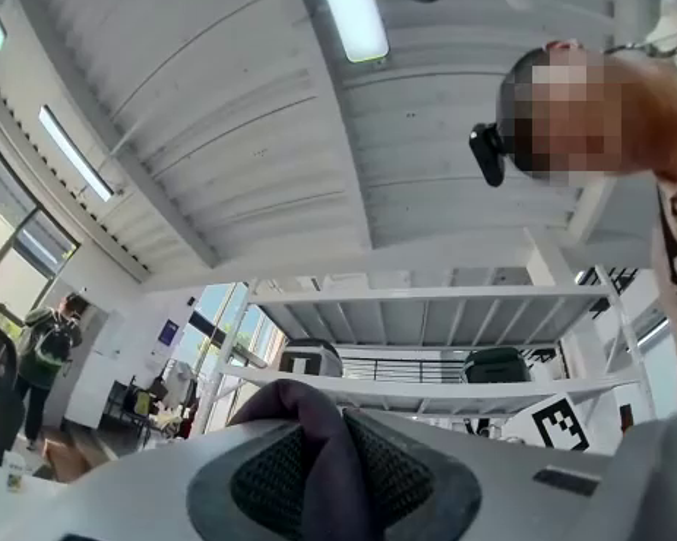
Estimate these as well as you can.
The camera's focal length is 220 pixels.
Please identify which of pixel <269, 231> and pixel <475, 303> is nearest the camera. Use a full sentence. When pixel <269, 231> and pixel <475, 303> are compared by distance to the camera, the closer is pixel <475, 303>.
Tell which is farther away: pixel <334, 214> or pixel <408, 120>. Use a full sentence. Out of pixel <334, 214> and pixel <408, 120>, the one further from the camera is pixel <334, 214>.
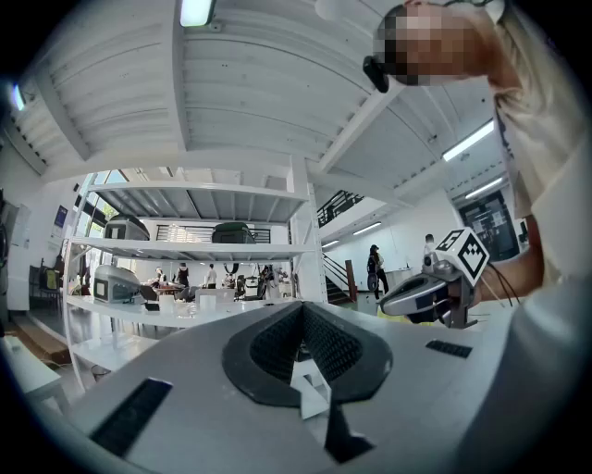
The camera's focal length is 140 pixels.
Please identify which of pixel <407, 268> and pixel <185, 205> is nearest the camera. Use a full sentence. When pixel <407, 268> and pixel <185, 205> are compared by distance to the camera, the closer is pixel <185, 205>.
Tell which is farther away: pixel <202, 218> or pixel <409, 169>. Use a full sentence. Out of pixel <202, 218> and pixel <409, 169>, the one further from the camera is pixel <409, 169>.
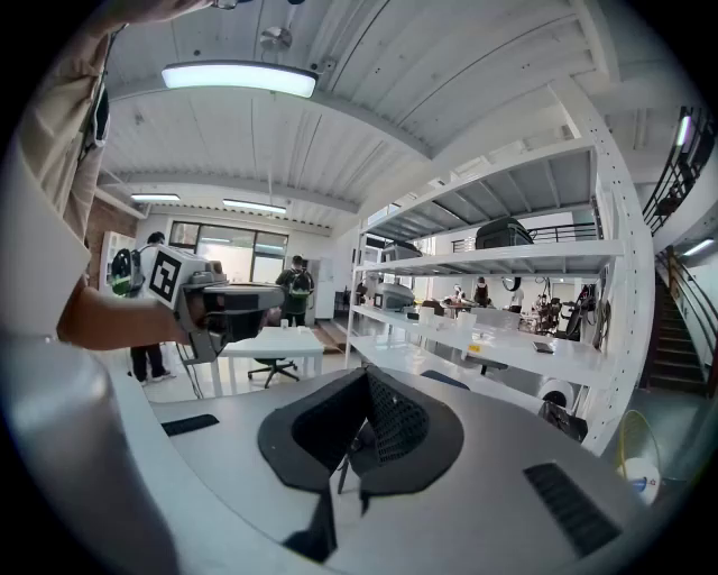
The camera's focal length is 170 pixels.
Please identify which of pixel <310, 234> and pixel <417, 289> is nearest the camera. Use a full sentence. When pixel <310, 234> and pixel <417, 289> are compared by distance to the camera, the closer is pixel <310, 234>.
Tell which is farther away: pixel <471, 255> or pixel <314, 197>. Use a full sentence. Out of pixel <471, 255> and pixel <314, 197>, the one further from the camera is pixel <314, 197>.
